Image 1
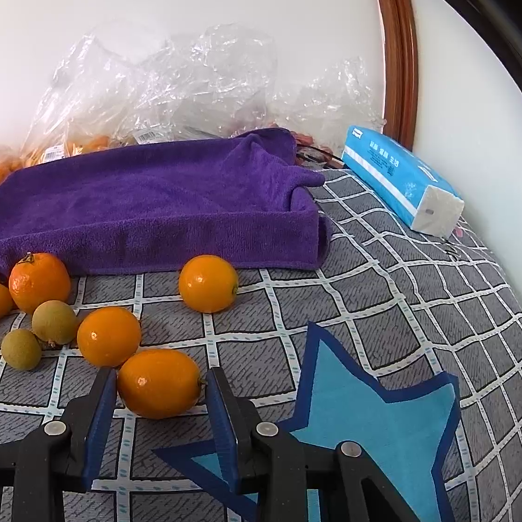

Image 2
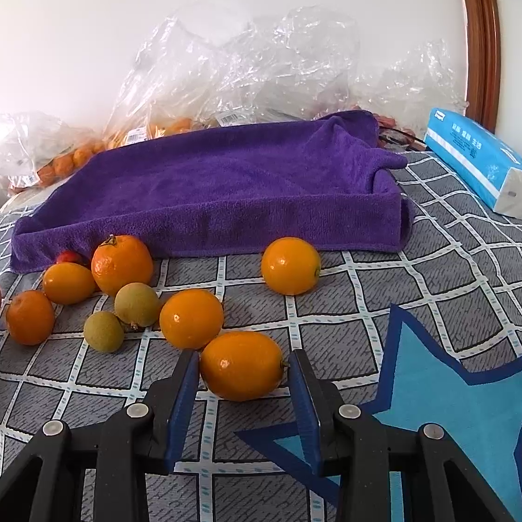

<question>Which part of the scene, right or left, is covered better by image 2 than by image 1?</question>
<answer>left</answer>
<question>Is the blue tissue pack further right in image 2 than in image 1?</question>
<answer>yes</answer>
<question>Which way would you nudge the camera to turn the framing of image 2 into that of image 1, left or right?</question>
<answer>right</answer>
